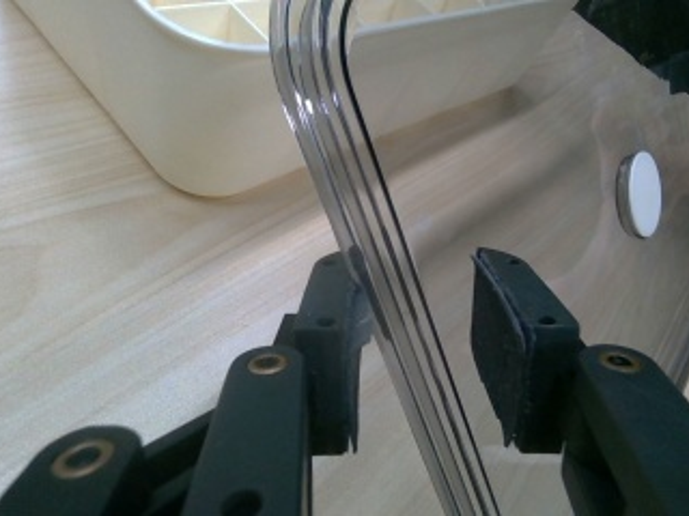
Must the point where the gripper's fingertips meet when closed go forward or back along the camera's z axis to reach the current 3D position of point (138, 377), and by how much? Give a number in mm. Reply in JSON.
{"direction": "forward", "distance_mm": 43}

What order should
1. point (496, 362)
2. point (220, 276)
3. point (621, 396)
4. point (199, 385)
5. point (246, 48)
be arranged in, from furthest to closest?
point (220, 276)
point (199, 385)
point (246, 48)
point (496, 362)
point (621, 396)

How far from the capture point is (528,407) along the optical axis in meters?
0.075

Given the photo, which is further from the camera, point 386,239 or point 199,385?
point 199,385

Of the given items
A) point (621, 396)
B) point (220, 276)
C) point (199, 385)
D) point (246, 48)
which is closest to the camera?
point (621, 396)

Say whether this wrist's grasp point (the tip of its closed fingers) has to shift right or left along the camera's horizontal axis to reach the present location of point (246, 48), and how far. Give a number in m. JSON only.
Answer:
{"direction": "left", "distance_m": 0.045}

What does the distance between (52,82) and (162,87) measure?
0.096 metres

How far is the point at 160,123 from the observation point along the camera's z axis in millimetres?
168

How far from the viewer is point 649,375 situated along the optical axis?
2.57 inches

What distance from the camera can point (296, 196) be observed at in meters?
0.218

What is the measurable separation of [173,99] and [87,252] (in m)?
0.065

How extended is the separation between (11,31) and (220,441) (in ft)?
0.823

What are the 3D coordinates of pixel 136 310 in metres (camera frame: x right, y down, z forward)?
(-0.072, 0.018, 0.168)

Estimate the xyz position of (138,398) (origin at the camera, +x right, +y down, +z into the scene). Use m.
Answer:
(-0.065, 0.045, 0.152)

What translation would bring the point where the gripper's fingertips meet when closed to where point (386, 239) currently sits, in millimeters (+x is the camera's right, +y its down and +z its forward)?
(-9, -11, -25)

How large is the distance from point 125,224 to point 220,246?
0.036 metres

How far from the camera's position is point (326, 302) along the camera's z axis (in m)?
0.085

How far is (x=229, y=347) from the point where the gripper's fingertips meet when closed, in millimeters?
85

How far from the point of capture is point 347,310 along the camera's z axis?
0.269ft

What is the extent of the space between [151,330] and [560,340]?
138mm

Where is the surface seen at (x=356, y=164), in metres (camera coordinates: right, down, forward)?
(0.002, -0.017, 0.086)

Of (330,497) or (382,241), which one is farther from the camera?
(330,497)

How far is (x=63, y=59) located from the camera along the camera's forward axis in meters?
0.216

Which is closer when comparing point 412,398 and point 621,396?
point 621,396

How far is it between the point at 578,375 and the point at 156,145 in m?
0.165

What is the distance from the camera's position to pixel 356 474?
0.157 metres

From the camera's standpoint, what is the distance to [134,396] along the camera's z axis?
0.498 ft
